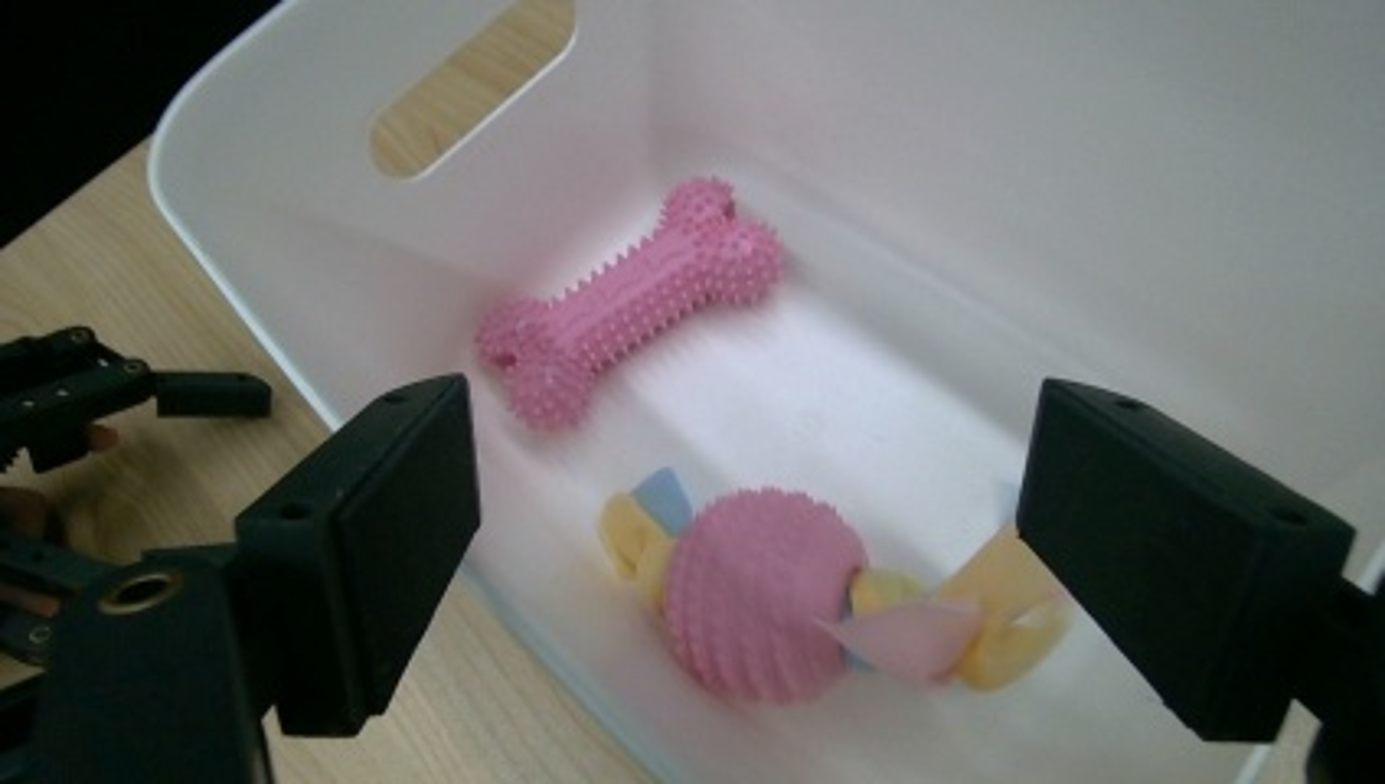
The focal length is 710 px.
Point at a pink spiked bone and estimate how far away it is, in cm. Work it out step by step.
Position in the image: (710, 259)
Endpoints: (508, 384), (752, 221)
Size in pixels = √((752 − 508)² + (384 − 221)²) = 293 px
Real size ≈ 10.7 cm
Distance = focal length × real size / size in pixels = 710 × 10.7 / 293 = 25.9 cm
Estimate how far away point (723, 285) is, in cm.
26.3
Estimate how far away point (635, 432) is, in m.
0.266
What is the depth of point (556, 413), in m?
0.257
